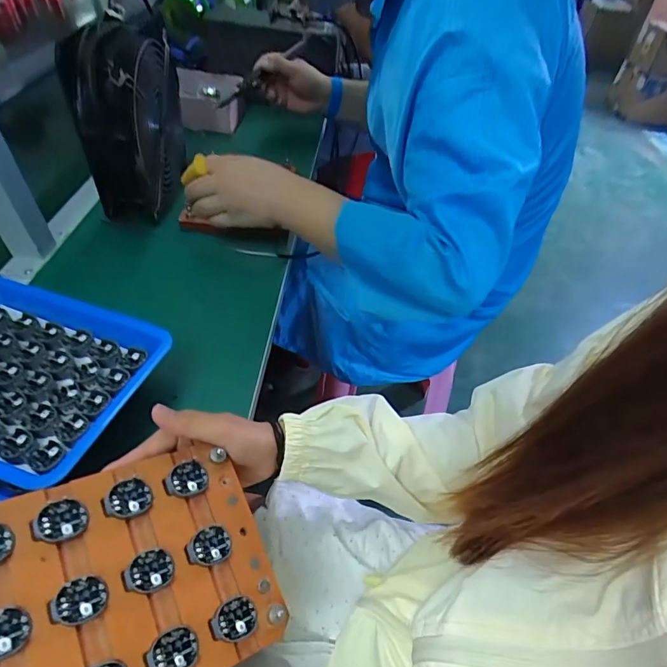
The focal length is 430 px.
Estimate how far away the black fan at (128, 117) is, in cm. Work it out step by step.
Opposite edges: (100, 18), (163, 218)
Actual span ≈ 27.9 cm
Apparent span = √((163 − 100)² + (218 − 18)²) = 210 px
Distance = focal length × actual span ÷ apparent span = 430 × 27.9 ÷ 210 = 57.1 cm
